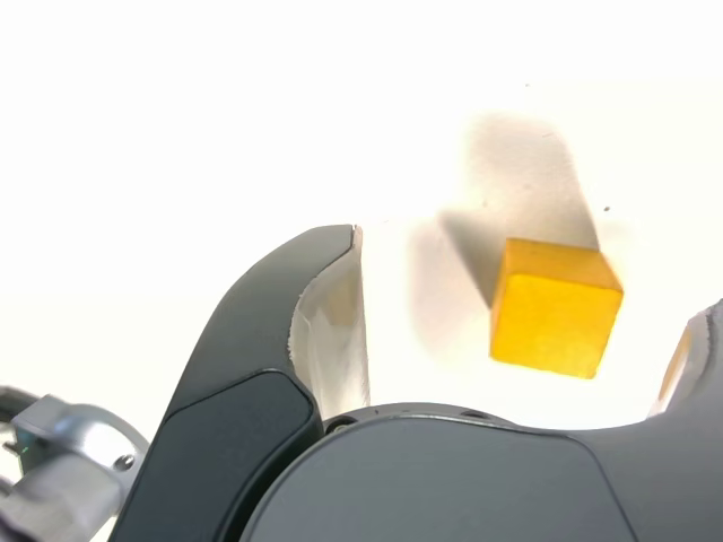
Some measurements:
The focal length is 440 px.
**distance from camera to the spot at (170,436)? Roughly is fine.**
7 cm

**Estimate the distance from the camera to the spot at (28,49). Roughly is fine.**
22 cm

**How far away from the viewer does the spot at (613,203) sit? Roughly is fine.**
18 cm

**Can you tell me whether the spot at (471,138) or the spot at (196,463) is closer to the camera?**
The spot at (196,463)

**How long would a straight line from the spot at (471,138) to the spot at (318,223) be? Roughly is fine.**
8 cm

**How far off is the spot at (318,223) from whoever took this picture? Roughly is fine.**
22 cm

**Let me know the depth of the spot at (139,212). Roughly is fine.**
25 cm

